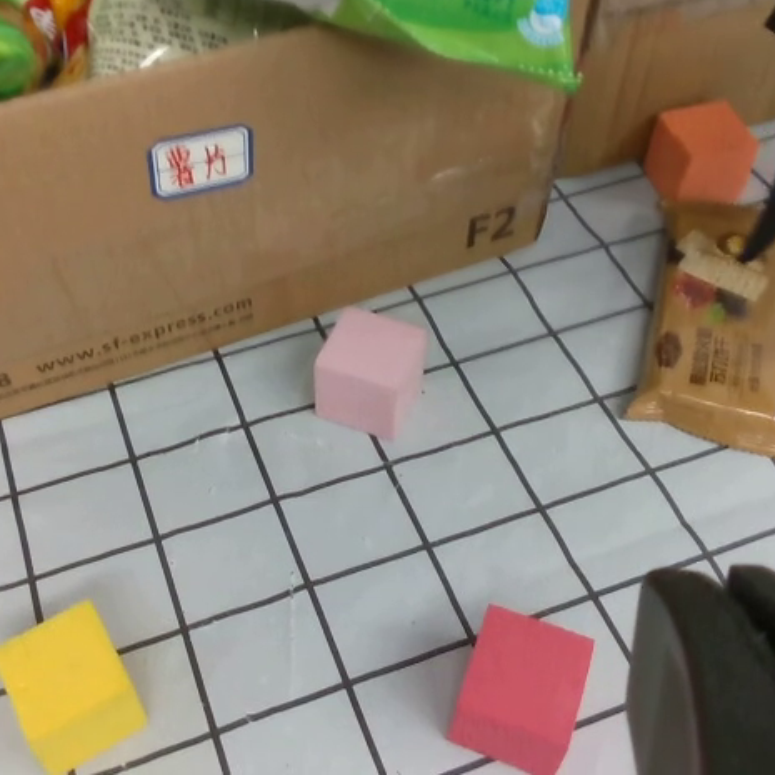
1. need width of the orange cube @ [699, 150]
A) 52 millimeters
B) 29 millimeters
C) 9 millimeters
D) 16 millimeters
A) 52 millimeters
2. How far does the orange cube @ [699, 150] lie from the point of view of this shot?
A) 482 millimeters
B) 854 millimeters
A) 482 millimeters
